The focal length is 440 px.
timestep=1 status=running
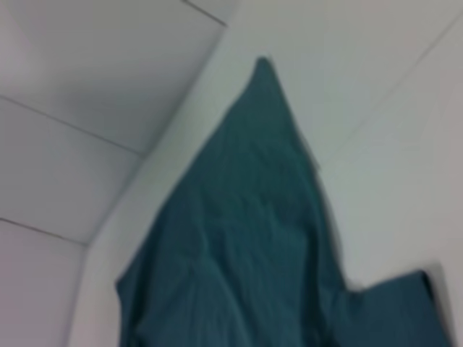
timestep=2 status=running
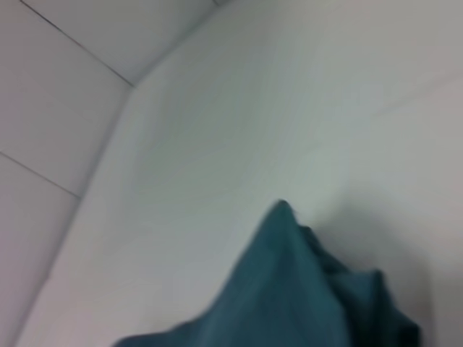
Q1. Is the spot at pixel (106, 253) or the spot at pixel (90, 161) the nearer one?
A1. spot at pixel (106, 253)

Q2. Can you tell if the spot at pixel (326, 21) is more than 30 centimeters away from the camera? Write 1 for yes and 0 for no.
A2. 1

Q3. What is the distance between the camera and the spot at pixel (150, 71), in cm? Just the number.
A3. 122.0

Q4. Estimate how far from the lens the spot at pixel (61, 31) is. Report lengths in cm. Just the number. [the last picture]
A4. 116.8

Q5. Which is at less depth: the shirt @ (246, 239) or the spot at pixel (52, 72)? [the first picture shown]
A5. shirt @ (246, 239)

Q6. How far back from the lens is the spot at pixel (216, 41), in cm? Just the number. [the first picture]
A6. 94.0

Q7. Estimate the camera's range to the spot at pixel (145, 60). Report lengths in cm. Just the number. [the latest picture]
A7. 120.4

